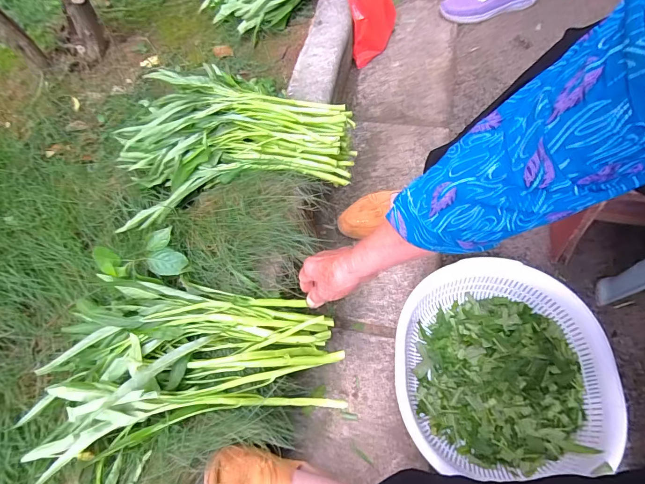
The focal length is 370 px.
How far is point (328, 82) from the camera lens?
2.639ft

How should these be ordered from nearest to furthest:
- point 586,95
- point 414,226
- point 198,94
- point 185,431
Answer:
point 586,95 → point 414,226 → point 185,431 → point 198,94

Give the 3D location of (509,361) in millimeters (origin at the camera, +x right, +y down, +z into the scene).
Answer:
(273, 175, 547)

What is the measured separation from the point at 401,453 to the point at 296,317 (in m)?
0.255

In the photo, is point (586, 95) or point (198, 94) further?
point (198, 94)

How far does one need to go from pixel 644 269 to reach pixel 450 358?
0.298 meters

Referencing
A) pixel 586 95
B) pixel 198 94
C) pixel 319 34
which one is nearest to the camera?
pixel 586 95

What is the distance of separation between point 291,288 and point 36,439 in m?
0.419

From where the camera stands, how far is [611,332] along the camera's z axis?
596 millimetres

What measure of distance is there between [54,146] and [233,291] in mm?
676

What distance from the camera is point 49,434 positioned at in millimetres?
520

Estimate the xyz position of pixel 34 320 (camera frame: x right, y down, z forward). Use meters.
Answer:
(-0.495, 0.135, 0.643)

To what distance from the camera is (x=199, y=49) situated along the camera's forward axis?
3.434ft

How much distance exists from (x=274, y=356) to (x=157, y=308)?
0.182 meters

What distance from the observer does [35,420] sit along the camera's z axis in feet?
1.780

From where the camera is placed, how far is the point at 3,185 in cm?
75.1

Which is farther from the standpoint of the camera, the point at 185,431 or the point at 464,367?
the point at 464,367

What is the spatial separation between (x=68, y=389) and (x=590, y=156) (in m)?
0.599

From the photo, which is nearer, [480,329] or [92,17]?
[480,329]

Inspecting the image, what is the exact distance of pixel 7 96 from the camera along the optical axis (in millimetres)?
997

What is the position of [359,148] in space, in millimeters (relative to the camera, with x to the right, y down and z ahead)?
(85, -214, 858)

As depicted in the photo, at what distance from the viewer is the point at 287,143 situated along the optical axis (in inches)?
24.79

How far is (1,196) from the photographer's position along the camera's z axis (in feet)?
2.412
